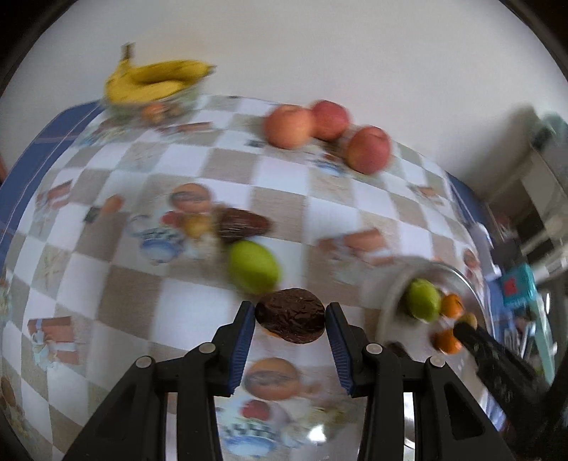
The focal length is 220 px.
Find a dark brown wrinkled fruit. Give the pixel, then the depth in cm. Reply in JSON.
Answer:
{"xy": [290, 321], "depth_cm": 11.7}

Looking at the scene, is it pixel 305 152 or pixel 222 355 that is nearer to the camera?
pixel 222 355

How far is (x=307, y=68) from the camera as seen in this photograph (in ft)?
0.964

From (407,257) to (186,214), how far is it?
0.884 feet

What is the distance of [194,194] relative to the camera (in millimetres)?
222

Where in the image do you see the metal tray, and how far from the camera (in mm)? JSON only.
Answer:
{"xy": [457, 275], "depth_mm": 232}

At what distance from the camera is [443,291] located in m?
0.243

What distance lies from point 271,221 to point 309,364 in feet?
0.459

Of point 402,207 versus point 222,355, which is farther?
point 402,207

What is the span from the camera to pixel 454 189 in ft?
1.291

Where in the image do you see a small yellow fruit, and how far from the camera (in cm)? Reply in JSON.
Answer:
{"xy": [197, 227], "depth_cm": 18.8}

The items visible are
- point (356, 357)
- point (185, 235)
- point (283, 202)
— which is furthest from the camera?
point (283, 202)

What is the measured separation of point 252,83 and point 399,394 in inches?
18.39

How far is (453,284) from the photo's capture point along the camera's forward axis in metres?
0.238

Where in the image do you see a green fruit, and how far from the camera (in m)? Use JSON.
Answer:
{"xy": [252, 267], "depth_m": 0.171}

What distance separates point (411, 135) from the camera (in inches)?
15.15

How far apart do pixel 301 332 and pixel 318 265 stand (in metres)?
0.110

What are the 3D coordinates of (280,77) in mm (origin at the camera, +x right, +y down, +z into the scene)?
(-13, -321, 313)

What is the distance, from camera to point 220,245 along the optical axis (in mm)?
207

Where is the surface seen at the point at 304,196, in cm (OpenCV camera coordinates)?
(1.9, -6.2, 25.1)

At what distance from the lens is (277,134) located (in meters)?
0.265
